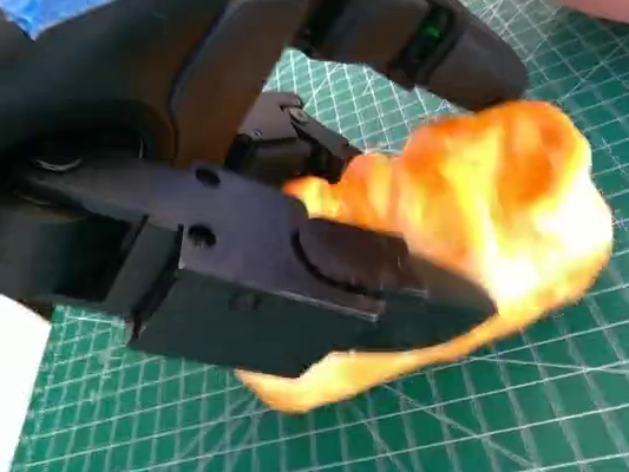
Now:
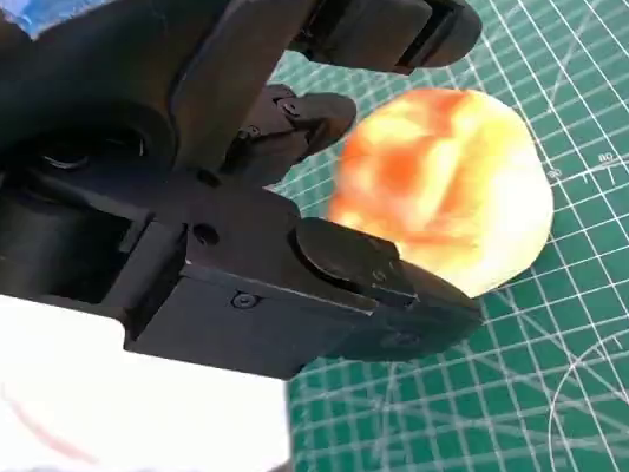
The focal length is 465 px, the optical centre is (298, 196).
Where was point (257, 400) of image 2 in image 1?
[29, 326]
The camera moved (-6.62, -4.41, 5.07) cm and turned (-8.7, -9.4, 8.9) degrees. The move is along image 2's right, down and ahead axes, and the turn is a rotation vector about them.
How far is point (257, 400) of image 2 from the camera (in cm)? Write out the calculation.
In image 1: (29, 326)
Lens distortion: small
With the camera's turn undone = (29, 326) rotated by (8.7, 9.4, -8.9) degrees = (145, 276)
Shift in y = 276 - 400 = -124 px
Pixels from centre = 276 - 196 = 80 px
Depth = (focal length * move down - pixels from centre * move ahead) / shift = (465 * (-4.41) - 80 * 5.07) / (-124) = (-2050.65 - 405.6) / (-124) = -2456.25 / (-124) = 19.8 cm
